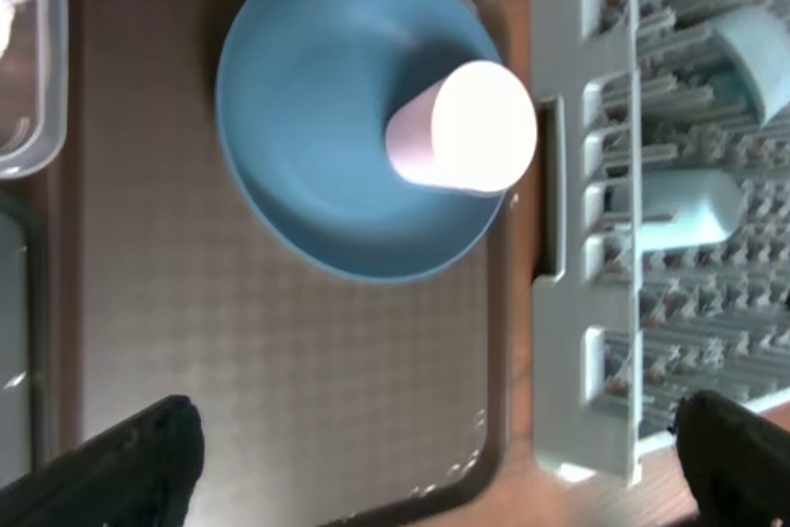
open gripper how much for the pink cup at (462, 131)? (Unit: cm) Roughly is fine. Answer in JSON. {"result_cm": 10}
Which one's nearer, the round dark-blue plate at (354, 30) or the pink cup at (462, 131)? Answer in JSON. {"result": "pink cup"}
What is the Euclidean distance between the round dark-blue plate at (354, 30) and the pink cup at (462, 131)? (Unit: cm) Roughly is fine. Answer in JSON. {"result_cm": 12}
